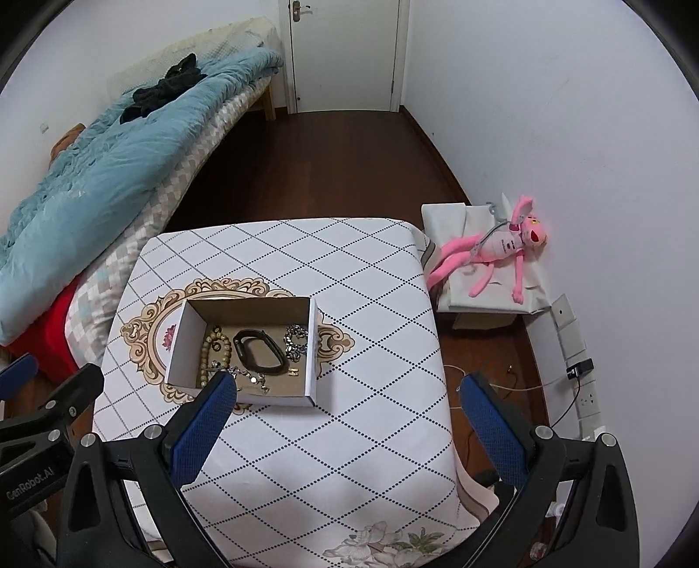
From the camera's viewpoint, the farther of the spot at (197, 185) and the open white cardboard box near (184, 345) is the spot at (197, 185).
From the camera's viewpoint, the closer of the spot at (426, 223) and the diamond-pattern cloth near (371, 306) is the diamond-pattern cloth near (371, 306).
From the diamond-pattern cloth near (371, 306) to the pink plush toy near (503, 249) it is 55.2 centimetres.
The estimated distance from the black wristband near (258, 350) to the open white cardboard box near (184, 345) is 10.4 centimetres.
